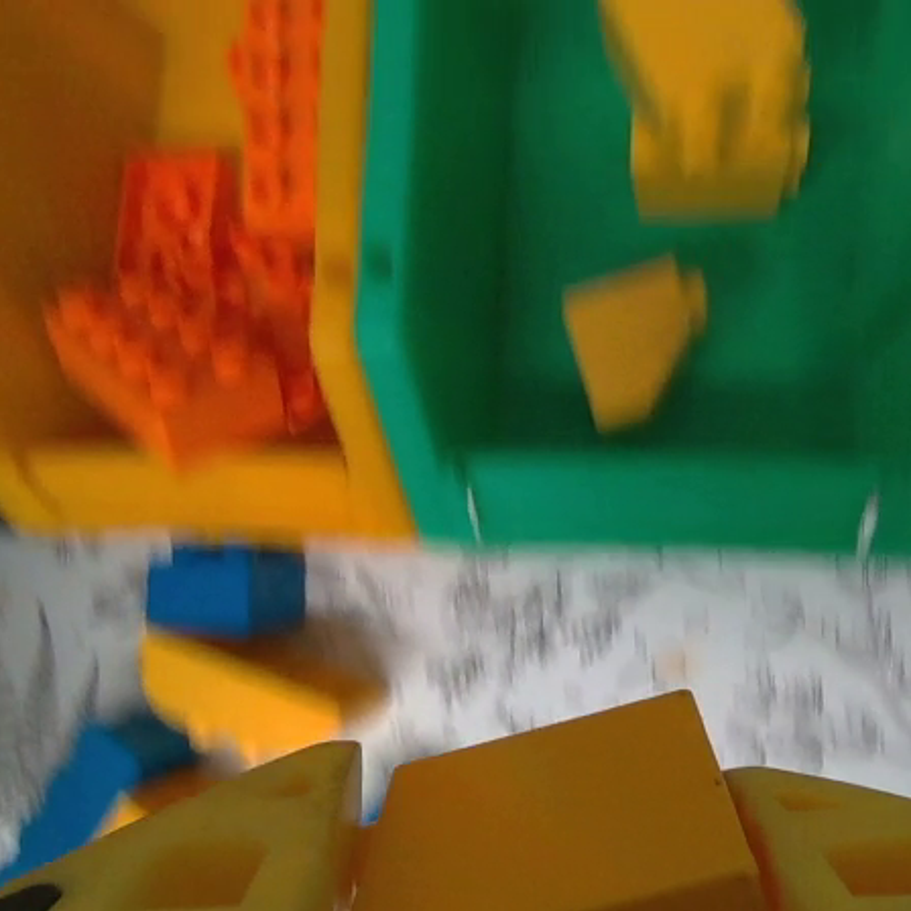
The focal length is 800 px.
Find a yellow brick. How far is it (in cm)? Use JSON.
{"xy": [562, 855], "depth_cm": 7.0}
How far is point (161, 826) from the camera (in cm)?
7.3
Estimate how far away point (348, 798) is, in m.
0.08
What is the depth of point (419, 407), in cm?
16.6
